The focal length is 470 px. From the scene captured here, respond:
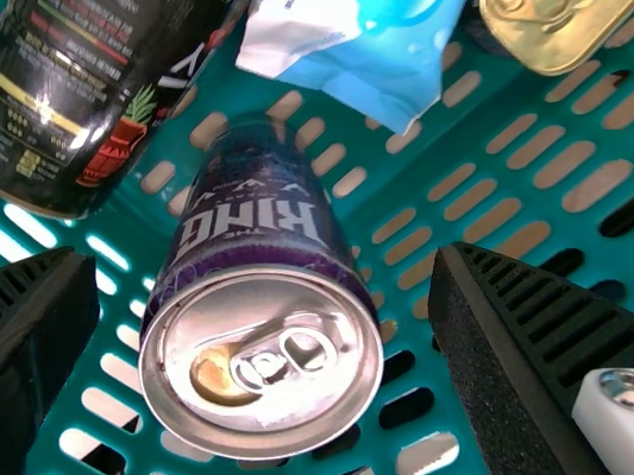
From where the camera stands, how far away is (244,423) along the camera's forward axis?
0.110 metres

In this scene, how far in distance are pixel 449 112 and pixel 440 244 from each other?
7.6 centimetres

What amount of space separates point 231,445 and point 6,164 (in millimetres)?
129

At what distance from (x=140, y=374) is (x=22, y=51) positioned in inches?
4.71

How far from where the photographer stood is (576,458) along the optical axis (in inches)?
2.50

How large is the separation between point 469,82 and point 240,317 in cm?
18.7

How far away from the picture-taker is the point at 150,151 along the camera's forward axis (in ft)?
0.752

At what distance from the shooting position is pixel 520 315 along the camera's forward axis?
0.090m

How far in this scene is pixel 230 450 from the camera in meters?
0.109

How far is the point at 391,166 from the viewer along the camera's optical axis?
24.6 centimetres

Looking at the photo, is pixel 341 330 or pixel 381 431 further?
pixel 381 431

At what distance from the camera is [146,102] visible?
161mm

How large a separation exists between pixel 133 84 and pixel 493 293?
0.430 ft

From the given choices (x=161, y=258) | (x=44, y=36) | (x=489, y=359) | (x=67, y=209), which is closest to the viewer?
(x=489, y=359)

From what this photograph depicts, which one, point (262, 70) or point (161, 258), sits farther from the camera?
point (161, 258)

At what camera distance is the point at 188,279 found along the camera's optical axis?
9.6 cm

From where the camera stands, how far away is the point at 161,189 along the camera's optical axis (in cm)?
23.9

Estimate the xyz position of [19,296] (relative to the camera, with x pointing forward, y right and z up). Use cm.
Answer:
(9.0, -5.9, -1.2)

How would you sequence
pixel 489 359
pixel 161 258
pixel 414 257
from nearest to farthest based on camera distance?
pixel 489 359, pixel 414 257, pixel 161 258

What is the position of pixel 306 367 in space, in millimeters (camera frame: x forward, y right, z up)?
(105, -2, -29)

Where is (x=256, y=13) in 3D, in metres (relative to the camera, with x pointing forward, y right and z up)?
(0.166, -0.022, 0.083)

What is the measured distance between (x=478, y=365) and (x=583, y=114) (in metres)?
0.146

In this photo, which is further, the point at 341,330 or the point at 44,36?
the point at 44,36
